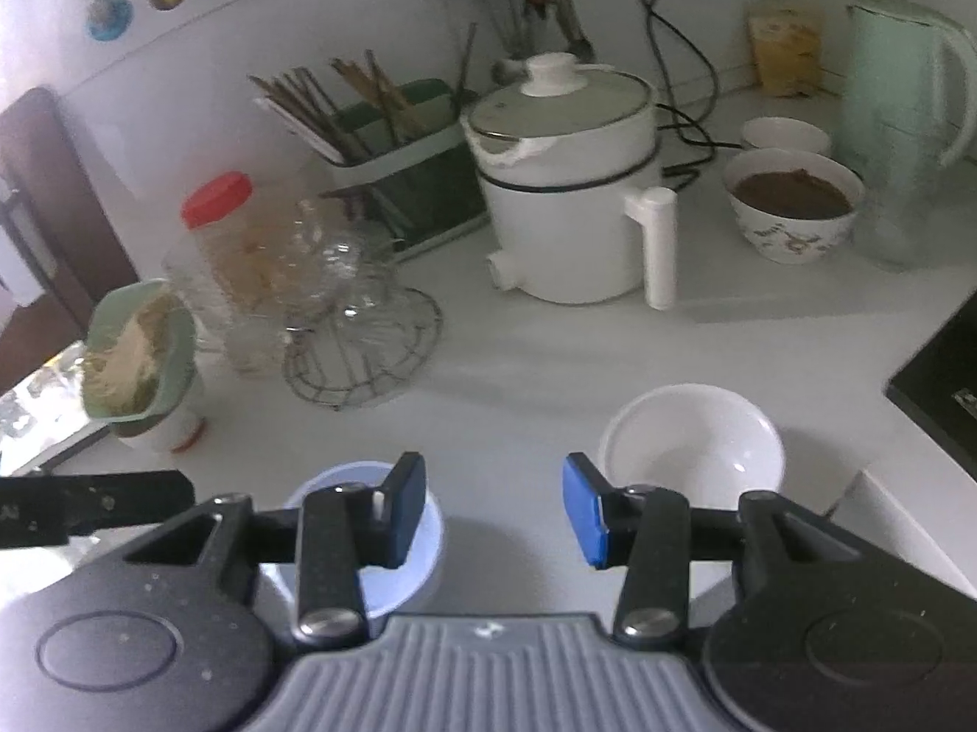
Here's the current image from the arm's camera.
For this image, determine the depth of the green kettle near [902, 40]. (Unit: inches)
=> ~16.0 in
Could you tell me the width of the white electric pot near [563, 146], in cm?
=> ~15.5 cm
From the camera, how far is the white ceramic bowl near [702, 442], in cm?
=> ~37.2 cm
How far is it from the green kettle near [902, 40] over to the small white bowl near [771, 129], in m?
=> ~0.217 m
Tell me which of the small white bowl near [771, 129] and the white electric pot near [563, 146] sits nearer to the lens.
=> The white electric pot
